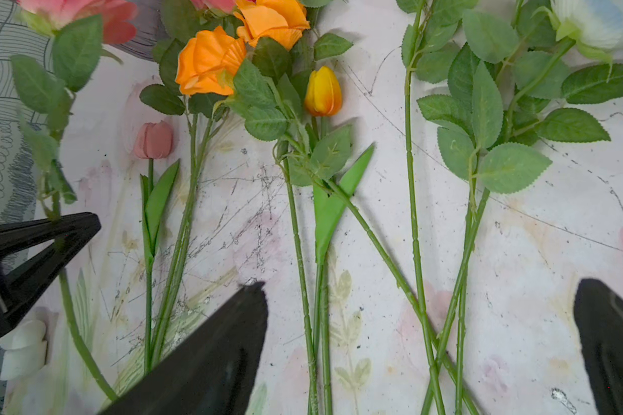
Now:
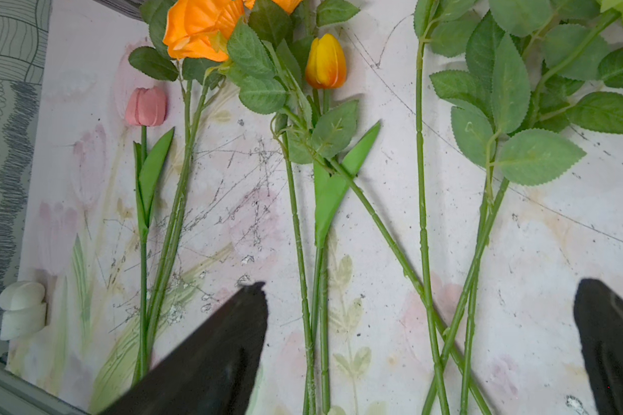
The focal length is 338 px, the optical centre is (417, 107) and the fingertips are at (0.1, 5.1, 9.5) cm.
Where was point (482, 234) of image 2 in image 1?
[468, 242]
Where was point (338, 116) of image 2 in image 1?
[334, 140]
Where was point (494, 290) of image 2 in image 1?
[482, 293]
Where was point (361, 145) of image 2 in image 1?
[357, 166]
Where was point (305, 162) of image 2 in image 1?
[305, 184]
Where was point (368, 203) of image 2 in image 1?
[363, 220]
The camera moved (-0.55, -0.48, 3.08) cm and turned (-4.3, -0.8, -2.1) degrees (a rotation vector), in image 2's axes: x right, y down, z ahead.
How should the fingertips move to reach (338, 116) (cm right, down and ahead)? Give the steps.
Same point in image 1: (334, 140)
Lens distortion: small
Without the rotation = (334, 140) rotated by (4.3, 0.8, 2.1) degrees = (339, 112)
Shift in y = 112 - 116 = -4 px, too small to triangulate
Depth ≈ 29.2 cm
Right of the camera = (x - centre x) × depth / focal length = (338 - 417) × 29.2 / 338 = -6.8 cm
Down from the camera = (y - centre y) × depth / focal length = (116 - 107) × 29.2 / 338 = 0.8 cm
Offset = (right, down, depth) - fingertips = (-6.8, 0.8, 29.2) - (0.1, 5.1, 9.5) = (-6.9, -4.3, 19.7) cm
Would the fingertips close on that exact spot? no
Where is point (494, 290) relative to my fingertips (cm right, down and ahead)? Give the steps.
Same point in image 1: (482, 293)
Lens distortion: small
Without the rotation = (482, 293) rotated by (4.3, 0.8, 2.1) degrees = (478, 264)
Shift in y = 264 - 290 = -26 px
Pixels from centre = 264 - 107 = 157 px
Depth = (focal length × move down - pixels from centre × move ahead) / shift = (338 × (-0.48) - 157 × 3.08) / (-26) = (-162.24 - 483.56) / (-26) = -645.8 / (-26) = 24.8 cm
Right of the camera ≈ 5.7 cm
Down from the camera ≈ 12.5 cm
Offset = (right, down, depth) - fingertips = (5.7, 12.5, 24.8) - (0.1, 5.1, 9.5) = (5.6, 7.4, 15.3) cm
Would the fingertips close on that exact spot? no
